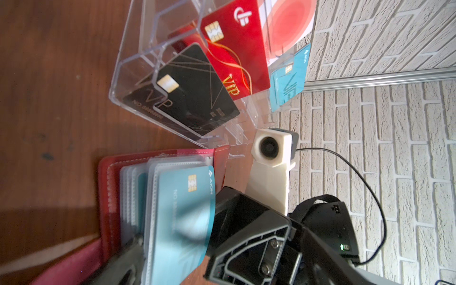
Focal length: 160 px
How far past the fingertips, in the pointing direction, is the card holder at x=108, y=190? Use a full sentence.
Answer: Along the tool axis, the card holder at x=108, y=190 sits beyond the tool tip by 0.4 inches.
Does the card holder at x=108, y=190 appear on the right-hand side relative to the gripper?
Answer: no
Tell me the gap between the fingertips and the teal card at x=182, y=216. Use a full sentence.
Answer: Right now, the teal card at x=182, y=216 is 1.2 inches from the gripper tips.
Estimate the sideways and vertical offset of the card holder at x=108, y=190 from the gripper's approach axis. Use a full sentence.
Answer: The alignment correction needed for the card holder at x=108, y=190 in the gripper frame is 2.5 inches to the left and 1.1 inches up.
